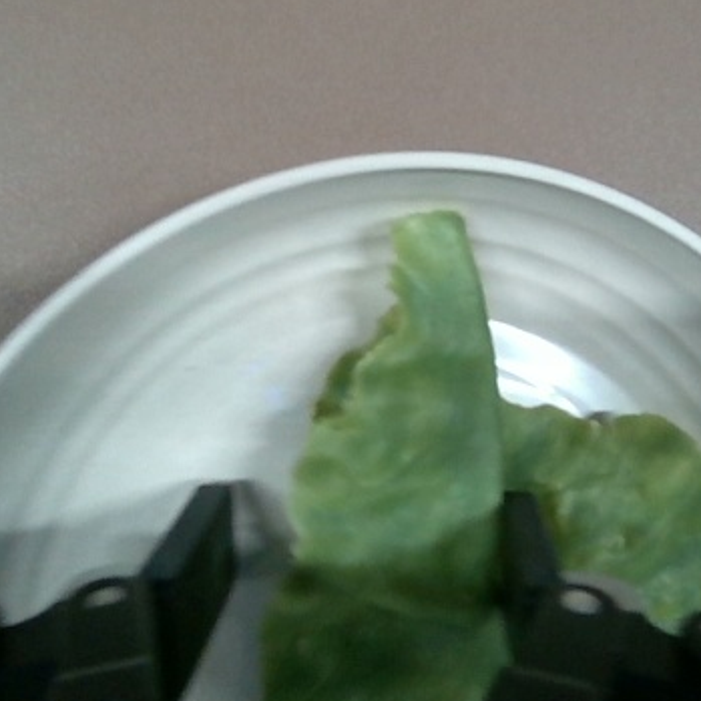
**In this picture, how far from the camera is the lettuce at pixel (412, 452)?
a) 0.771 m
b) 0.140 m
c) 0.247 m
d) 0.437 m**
b

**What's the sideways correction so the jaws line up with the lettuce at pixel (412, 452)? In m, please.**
0.010 m to the right

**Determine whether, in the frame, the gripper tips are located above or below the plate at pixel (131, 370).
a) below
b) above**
a

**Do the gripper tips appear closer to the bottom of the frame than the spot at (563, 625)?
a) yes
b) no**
b

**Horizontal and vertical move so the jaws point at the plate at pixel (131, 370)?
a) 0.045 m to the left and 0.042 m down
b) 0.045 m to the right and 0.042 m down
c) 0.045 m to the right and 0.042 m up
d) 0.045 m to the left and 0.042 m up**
d

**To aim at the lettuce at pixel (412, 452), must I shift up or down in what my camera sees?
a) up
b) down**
a

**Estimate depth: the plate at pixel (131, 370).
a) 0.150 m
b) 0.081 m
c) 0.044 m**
a

